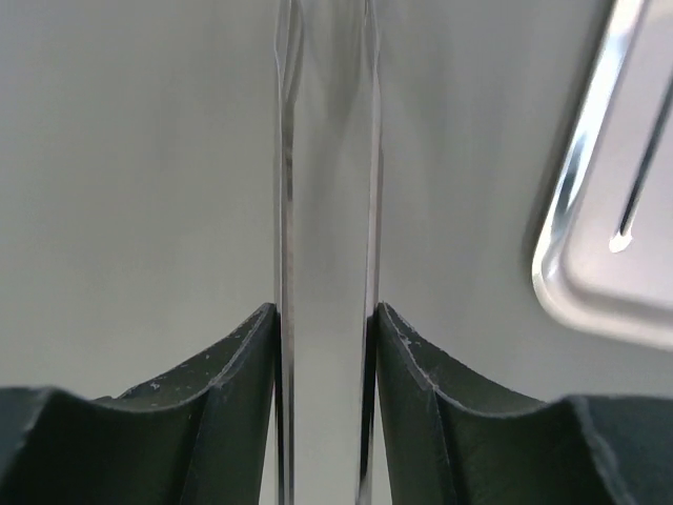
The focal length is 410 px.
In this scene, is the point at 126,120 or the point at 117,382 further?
the point at 117,382

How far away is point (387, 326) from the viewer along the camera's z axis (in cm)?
11.9

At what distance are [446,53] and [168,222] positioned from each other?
15.6cm

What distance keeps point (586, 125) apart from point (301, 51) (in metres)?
0.14

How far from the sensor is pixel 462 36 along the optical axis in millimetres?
187

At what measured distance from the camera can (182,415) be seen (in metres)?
0.05

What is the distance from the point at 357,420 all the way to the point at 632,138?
19.8 centimetres

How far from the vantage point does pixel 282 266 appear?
0.688 ft

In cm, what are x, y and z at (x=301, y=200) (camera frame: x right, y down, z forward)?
(-1.7, -2.7, 20.3)

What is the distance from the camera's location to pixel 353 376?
0.22 meters

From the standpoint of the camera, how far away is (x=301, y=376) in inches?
8.72

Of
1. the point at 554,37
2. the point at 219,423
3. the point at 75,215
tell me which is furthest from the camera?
the point at 75,215

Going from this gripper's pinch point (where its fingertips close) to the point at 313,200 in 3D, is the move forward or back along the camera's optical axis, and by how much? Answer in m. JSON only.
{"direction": "forward", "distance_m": 0.054}

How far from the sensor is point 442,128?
0.20 metres

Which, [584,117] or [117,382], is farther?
[117,382]

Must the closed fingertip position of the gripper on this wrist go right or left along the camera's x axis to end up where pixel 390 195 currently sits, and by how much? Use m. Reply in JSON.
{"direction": "right", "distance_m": 0.030}

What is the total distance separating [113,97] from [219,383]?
0.579 feet

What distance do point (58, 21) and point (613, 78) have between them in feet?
0.84

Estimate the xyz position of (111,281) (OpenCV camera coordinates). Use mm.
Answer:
(-117, 13, 214)

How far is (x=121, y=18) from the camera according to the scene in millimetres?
189

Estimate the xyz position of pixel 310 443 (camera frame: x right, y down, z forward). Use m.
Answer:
(-0.014, 0.105, 0.230)

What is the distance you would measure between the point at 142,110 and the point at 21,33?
0.211ft

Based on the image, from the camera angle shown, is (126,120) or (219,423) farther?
(126,120)

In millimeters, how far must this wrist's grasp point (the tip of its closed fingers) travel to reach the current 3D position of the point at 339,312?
66

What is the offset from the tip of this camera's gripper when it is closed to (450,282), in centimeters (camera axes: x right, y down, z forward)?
(6.2, -0.7, 6.0)

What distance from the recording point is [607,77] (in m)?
0.18

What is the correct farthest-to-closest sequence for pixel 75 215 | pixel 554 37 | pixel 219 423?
pixel 75 215 → pixel 554 37 → pixel 219 423
